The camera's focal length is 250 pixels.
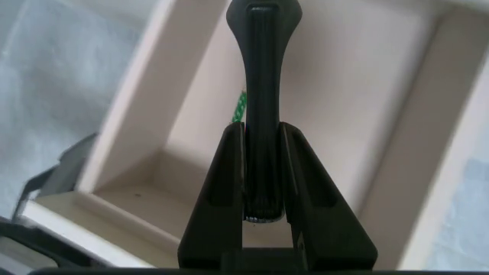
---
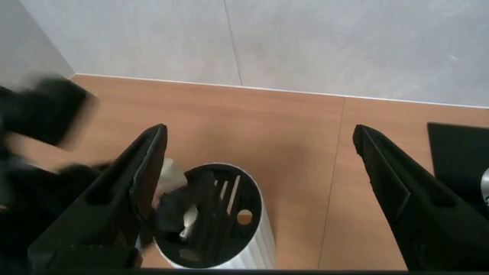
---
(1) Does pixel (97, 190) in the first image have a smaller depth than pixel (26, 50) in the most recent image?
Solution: Yep.
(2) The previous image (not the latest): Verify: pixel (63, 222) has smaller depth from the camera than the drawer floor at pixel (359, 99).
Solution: Yep.
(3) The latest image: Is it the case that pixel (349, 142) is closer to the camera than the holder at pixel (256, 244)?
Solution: Nope.
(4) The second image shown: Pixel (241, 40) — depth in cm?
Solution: Roughly 67.5 cm.
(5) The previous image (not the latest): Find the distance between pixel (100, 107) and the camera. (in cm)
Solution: Roughly 92.0 cm.
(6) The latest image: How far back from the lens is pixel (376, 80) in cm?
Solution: Roughly 62.9 cm.
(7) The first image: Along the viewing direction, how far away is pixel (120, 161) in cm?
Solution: Roughly 31.0 cm.
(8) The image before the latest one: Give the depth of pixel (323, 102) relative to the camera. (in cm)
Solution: Roughly 40.4 cm.
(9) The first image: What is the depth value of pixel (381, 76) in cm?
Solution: Roughly 39.7 cm.
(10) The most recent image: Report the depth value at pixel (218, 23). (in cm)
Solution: Roughly 65.9 cm.
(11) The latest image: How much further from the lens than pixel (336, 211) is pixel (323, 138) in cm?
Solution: Roughly 10.5 cm.
